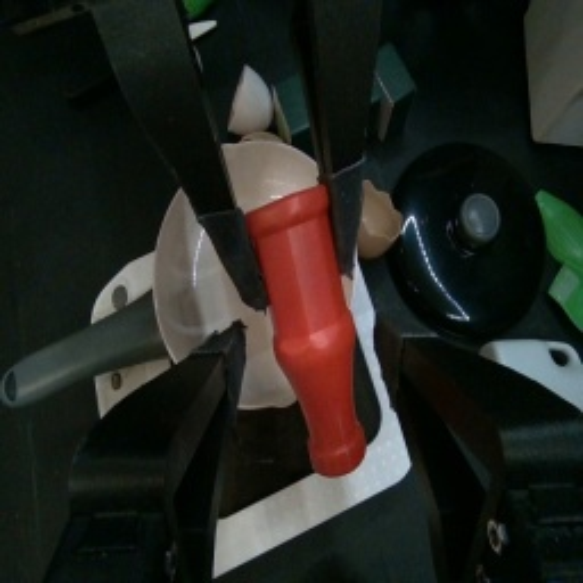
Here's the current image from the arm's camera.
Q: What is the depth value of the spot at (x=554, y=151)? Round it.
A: 29 cm
